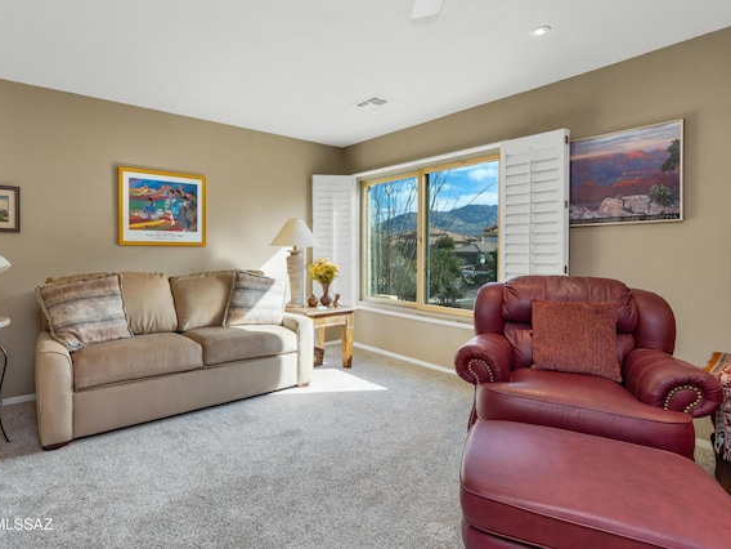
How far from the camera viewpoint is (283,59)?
2.85 m

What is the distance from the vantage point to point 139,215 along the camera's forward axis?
3.75 m

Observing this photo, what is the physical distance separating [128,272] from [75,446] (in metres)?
1.50

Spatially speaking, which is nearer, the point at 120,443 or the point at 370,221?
the point at 120,443

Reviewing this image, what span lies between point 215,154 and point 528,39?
9.80 ft

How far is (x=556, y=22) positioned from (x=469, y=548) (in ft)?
8.69

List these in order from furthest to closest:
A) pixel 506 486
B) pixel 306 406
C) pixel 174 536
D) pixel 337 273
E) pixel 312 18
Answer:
1. pixel 337 273
2. pixel 306 406
3. pixel 312 18
4. pixel 174 536
5. pixel 506 486

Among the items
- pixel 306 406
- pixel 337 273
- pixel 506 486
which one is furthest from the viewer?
pixel 337 273

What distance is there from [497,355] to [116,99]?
12.0 ft

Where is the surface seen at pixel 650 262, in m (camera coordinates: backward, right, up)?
(-2.83, 1.88, 0.08)

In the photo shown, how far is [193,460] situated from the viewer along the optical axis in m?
2.32

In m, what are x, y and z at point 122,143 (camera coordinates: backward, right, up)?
(-3.63, -2.14, 1.15)

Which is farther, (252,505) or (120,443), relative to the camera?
(120,443)

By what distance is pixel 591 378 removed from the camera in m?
2.22

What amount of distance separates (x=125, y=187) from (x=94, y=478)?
249 cm

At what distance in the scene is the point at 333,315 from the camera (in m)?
4.08

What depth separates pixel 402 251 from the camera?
4713 mm

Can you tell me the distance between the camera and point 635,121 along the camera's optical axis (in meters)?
2.87

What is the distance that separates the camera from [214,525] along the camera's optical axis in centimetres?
176

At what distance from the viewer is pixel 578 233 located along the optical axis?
3.18 meters

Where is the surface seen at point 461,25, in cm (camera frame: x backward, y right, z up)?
(-243, 55, 143)

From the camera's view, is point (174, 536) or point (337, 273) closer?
point (174, 536)

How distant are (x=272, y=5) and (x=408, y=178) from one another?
2567mm
